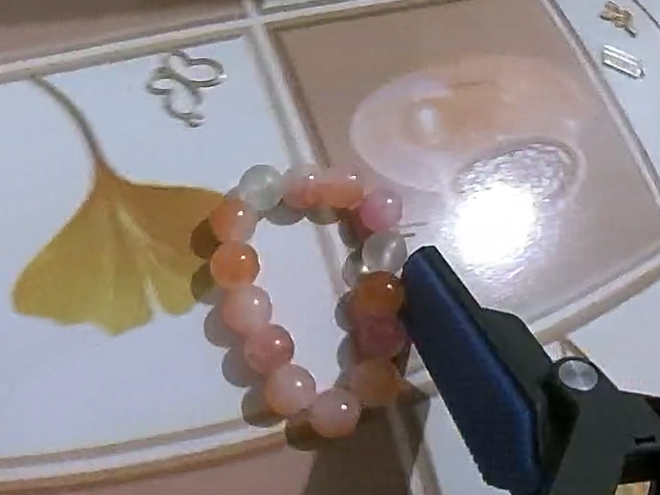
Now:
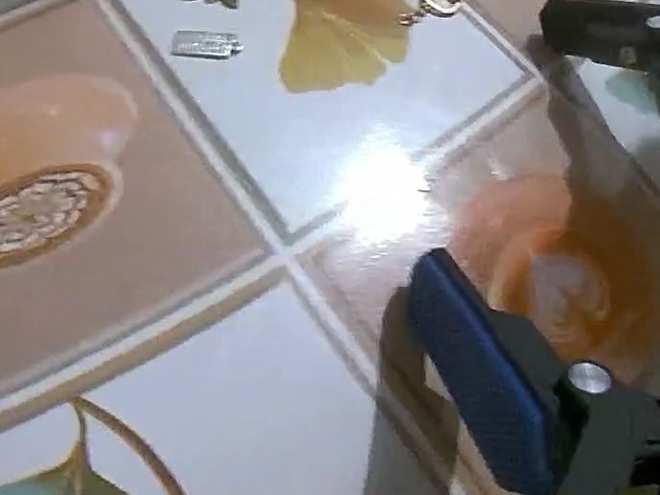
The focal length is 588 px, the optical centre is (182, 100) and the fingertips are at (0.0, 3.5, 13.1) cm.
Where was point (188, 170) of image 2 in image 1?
[624, 164]
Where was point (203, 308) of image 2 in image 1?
[639, 275]
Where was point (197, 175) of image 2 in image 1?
[629, 170]
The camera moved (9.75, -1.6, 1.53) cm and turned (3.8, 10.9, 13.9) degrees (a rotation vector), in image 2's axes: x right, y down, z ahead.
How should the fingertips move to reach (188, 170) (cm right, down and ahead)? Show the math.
Same point in image 1: (624, 164)
Lens distortion: too large to triangulate
Estimated depth ~ 13.4 cm
Right of the camera = (x - centre x) * depth / focal length = (188 - 182) * 13.4 / 588 = 0.1 cm
Down from the camera = (y - centre y) * depth / focal length = (170 - 100) * 13.4 / 588 = 1.6 cm
Offset = (right, down, depth) - fingertips = (0.1, 1.6, 13.4) - (0.0, 3.5, 13.1) = (0.1, -1.9, 0.3) cm
Is that point where the fingertips would close? maybe
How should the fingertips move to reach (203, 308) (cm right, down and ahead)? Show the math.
Same point in image 1: (639, 275)
Lens distortion: too large to triangulate
Estimated depth ~ 11.4 cm
Right of the camera ~ 0.4 cm
Down from the camera ~ 4.2 cm
Offset = (right, down, depth) - fingertips = (0.4, 4.2, 11.4) - (0.0, 3.5, 13.1) = (0.4, 0.7, -1.7) cm
Is that point where the fingertips would close? yes
